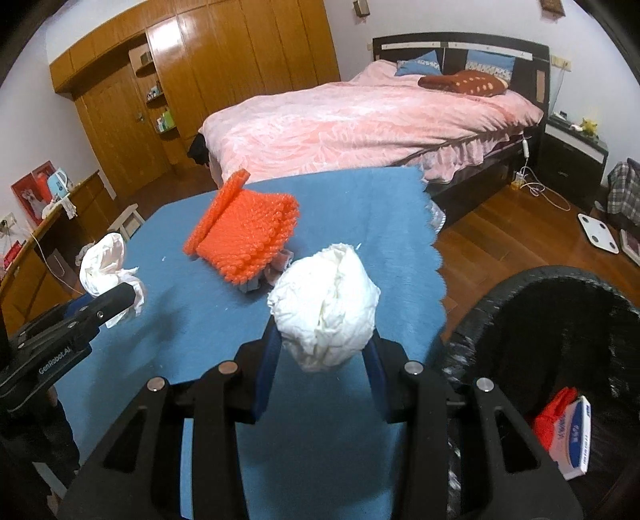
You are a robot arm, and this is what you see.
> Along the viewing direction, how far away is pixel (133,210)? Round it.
142 cm.
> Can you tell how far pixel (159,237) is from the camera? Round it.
40 cm.
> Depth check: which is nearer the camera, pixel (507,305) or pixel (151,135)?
Pixel (507,305).
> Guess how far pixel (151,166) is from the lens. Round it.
262 cm.
